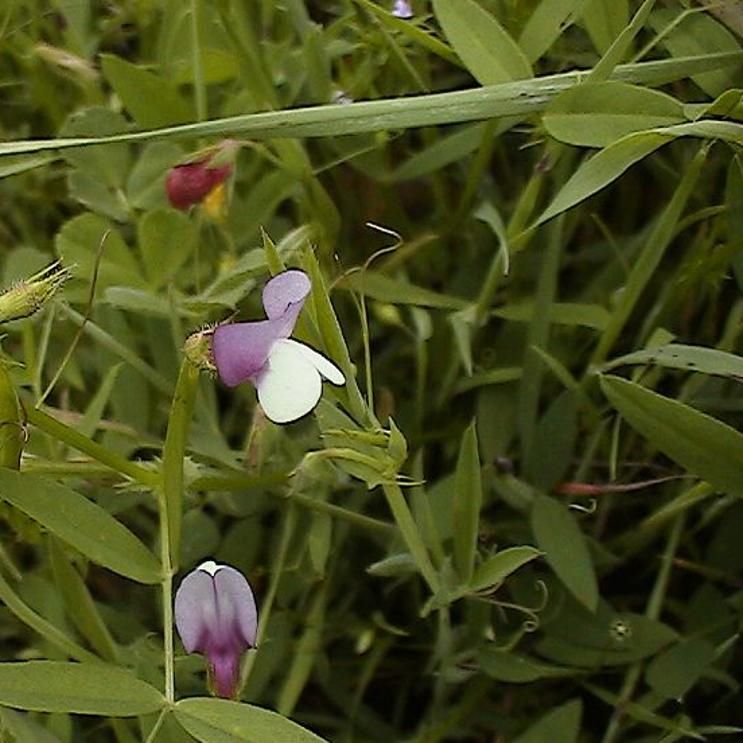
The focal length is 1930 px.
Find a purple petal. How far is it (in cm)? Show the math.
Location: (260, 334)
Opposite edges: (221, 378), (306, 273)
Size in the image = √((306 − 221)² + (378 − 273)²) = 135 px
Real size ≈ 1.6 cm
Depth = focal length × real size / size in the image = 1930 × 1.6 / 135 = 22.9 cm
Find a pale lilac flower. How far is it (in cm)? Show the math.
Location: (276, 353)
Opposite edges: (267, 283), (286, 423)
Size in the image = √((286 − 267)² + (423 − 283)²) = 141 px
Real size ≈ 1.7 cm
Depth = focal length × real size / size in the image = 1930 × 1.7 / 141 = 23.3 cm
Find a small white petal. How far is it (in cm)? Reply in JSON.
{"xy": [294, 381], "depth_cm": 23.2}
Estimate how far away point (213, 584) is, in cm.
25.1
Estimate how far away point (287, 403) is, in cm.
23.0
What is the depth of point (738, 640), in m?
0.298
